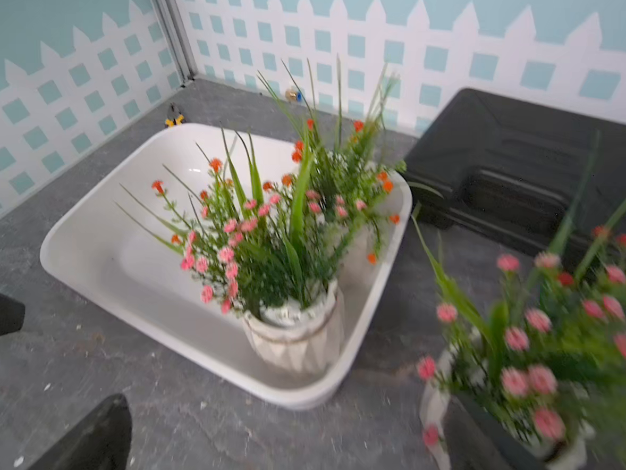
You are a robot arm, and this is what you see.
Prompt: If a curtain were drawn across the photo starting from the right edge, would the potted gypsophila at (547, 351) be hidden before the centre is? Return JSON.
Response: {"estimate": "yes"}

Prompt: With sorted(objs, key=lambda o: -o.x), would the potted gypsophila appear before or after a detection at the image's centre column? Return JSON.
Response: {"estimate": "before"}

